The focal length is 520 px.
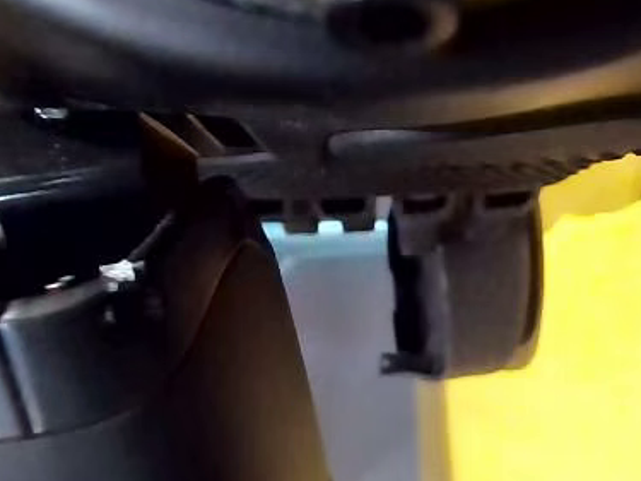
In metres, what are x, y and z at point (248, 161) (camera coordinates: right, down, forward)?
(-0.010, -0.011, 0.078)

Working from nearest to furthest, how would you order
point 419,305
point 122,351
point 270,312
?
point 122,351, point 270,312, point 419,305

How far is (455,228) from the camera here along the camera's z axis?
9.2 cm

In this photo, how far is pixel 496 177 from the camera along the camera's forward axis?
77 mm

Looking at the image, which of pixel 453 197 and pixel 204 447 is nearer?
pixel 204 447

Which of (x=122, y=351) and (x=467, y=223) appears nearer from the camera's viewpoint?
(x=122, y=351)

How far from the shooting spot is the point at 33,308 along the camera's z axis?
0.154ft

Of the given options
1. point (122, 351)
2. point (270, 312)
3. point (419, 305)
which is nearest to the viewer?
point (122, 351)

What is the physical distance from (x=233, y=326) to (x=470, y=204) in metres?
0.047

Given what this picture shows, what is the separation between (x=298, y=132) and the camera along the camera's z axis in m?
0.068

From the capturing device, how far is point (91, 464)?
0.165 ft

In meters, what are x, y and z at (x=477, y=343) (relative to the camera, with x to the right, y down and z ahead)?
(0.032, 0.021, 0.104)

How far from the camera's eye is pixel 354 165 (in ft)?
0.250

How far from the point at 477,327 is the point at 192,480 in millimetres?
66

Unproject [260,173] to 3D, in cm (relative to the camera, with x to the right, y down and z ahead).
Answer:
(-0.9, -1.0, 7.9)

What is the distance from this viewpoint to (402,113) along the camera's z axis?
0.063 meters

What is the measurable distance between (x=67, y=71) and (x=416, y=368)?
0.289 feet

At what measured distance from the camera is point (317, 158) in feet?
0.247

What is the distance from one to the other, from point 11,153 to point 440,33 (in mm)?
51

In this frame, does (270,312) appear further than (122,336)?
Yes

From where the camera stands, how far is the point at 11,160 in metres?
0.064

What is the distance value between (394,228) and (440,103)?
44 mm

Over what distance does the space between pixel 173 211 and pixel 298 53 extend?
24 millimetres
